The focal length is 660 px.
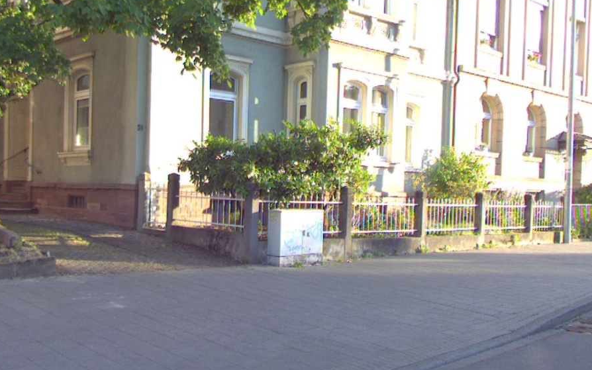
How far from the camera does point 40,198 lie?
17178 mm

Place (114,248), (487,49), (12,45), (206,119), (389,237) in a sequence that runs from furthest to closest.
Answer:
(487,49) → (206,119) → (389,237) → (114,248) → (12,45)

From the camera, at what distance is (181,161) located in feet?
42.1

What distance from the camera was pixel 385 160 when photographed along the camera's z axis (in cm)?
1807

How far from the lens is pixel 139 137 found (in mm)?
13950

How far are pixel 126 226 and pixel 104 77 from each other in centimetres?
360

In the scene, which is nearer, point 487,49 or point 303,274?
point 303,274

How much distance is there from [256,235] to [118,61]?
19.0 feet

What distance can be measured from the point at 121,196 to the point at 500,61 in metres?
16.5

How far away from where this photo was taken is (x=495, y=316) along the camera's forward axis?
8.73 metres

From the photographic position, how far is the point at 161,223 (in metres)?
14.2

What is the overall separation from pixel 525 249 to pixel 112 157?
32.9 feet

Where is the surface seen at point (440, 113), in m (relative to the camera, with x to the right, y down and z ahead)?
(4.58, -2.22, 22.58)

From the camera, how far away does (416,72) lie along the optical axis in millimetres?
21629

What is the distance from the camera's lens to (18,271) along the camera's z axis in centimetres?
830

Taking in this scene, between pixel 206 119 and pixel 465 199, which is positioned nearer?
pixel 206 119

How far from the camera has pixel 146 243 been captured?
1227 centimetres

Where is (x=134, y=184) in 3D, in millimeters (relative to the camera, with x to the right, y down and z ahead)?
(-3481, -21, 13845)

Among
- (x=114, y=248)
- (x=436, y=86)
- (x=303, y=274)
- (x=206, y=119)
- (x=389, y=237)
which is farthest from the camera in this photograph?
(x=436, y=86)

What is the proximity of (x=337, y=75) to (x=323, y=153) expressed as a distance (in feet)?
17.4

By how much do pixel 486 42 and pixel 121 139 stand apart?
15.2 m

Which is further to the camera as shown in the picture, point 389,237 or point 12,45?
point 389,237

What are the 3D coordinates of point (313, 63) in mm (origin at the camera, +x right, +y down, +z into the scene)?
(372, -2905, 16703)
